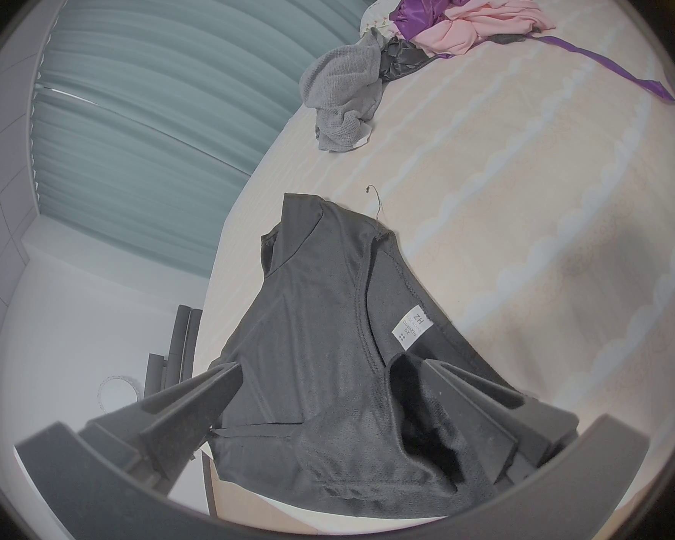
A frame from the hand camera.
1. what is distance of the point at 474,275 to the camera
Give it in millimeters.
Around 124 mm.
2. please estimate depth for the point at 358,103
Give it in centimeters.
The point at 358,103 sits about 27.2 cm away.
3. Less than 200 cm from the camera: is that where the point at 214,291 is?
Yep.
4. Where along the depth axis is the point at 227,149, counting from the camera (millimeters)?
Depth: 1217 mm.
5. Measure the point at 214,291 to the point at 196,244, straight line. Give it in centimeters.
Roughly 155.9 cm in a straight line.
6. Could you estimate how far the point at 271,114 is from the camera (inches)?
Somewhere near 43.2 in.
